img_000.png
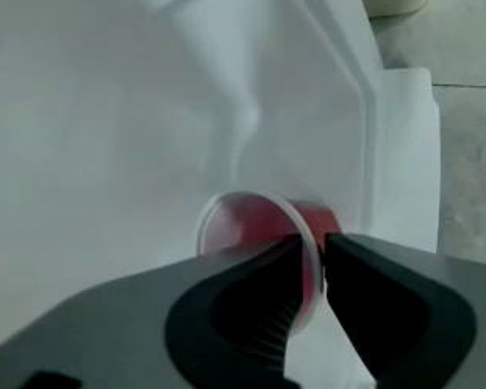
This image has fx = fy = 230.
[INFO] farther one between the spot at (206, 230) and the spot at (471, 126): spot at (471, 126)
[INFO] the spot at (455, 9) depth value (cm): 14.6
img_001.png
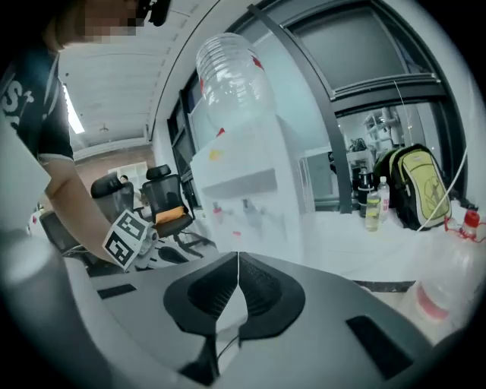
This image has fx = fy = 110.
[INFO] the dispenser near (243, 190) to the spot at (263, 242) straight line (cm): 14.7
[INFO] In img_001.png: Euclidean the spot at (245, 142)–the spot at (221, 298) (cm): 22.5
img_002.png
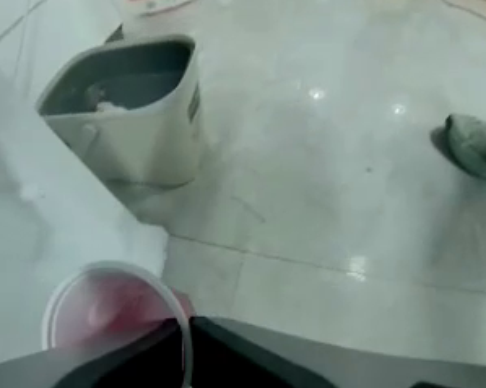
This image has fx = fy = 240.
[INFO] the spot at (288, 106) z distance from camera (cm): 55.5
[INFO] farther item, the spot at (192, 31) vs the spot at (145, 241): spot at (192, 31)
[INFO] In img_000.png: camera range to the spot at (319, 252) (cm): 10.3
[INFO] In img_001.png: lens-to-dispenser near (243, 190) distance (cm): 26.9
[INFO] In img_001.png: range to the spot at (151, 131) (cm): 233.7
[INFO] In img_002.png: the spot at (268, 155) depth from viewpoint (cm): 49.8
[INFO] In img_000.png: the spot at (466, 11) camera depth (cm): 13.8
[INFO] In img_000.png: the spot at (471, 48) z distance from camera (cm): 14.8
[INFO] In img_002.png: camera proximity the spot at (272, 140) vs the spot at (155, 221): spot at (155, 221)
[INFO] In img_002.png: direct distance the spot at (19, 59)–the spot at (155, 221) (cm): 43.4
